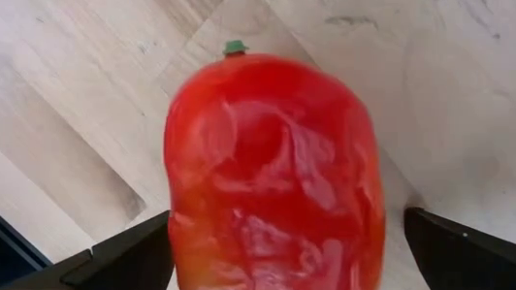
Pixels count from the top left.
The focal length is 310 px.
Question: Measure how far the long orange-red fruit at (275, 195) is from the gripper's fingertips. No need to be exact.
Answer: 4 cm.

